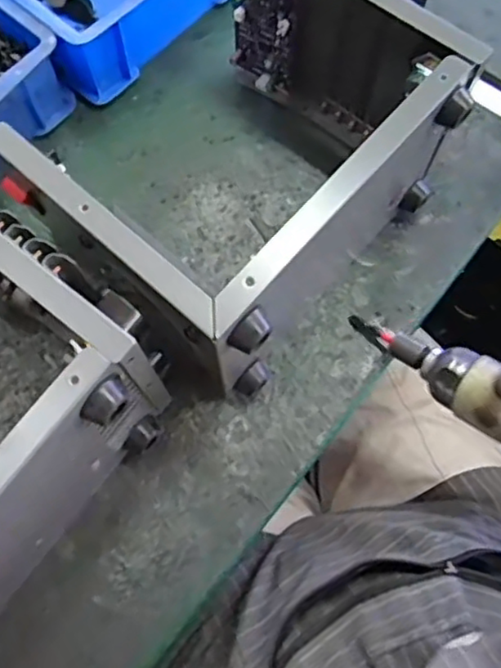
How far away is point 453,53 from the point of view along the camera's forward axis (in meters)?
0.36

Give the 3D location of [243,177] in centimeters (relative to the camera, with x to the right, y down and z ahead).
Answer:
(-0.6, -12.4, 50.7)

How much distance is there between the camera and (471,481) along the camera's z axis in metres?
0.56

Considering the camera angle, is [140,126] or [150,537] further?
[140,126]

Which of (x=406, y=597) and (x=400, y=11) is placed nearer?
(x=400, y=11)

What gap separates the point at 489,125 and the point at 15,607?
0.48 meters

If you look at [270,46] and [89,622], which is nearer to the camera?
[89,622]

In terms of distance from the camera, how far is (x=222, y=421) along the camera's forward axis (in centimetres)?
45.4

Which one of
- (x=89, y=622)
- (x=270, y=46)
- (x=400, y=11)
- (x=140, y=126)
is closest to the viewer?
(x=400, y=11)

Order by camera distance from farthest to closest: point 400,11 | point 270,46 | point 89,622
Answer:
point 270,46
point 89,622
point 400,11

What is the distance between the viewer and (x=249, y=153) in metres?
0.51

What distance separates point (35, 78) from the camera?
1.506 feet

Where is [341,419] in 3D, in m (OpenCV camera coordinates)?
(0.060, 0.054, 0.459)

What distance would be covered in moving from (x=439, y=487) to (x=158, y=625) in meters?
0.25

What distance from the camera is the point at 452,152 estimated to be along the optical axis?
0.51 meters

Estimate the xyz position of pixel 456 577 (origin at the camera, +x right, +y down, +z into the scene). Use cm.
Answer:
(12.8, 14.8, 44.8)

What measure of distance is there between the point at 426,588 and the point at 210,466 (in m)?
0.15

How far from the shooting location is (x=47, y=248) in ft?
1.09

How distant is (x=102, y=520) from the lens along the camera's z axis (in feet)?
1.44

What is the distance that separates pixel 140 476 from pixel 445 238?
0.28m

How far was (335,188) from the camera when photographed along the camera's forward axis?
0.34 m

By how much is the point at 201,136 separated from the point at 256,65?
0.236ft

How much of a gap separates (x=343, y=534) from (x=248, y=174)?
0.28 meters
